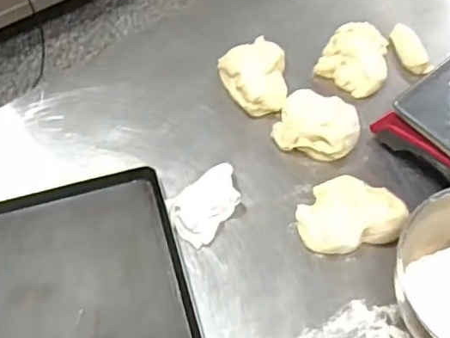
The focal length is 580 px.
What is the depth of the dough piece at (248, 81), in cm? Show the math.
Edge pixels: (259, 36), (258, 117)
Actual span ≈ 12.9 cm
Span in the image = √((259 - 258)² + (117 - 36)²) = 81 px
Depth = focal length × actual span / span in the image = 580 × 12.9 / 81 = 92.4 cm
